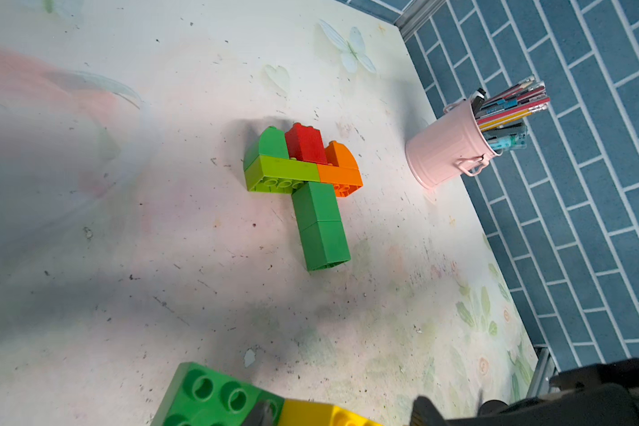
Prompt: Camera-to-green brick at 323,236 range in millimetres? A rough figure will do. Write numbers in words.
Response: Two hundred eighty-eight millimetres.

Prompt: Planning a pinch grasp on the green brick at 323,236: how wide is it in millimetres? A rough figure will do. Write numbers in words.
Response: Forty-three millimetres.

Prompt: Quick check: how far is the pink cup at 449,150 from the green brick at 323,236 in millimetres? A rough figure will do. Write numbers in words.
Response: Two hundred seventy-six millimetres.

